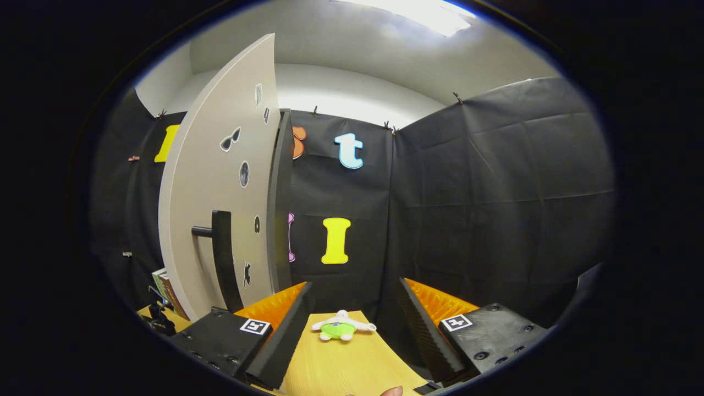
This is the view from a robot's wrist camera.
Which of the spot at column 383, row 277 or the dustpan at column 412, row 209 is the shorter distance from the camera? This photo doesn't show any dustpan.
depth from camera for the spot at column 480, row 204 23.1 inches
How far away from the viewer does the spot at column 324, row 100 sit? 42.1 inches
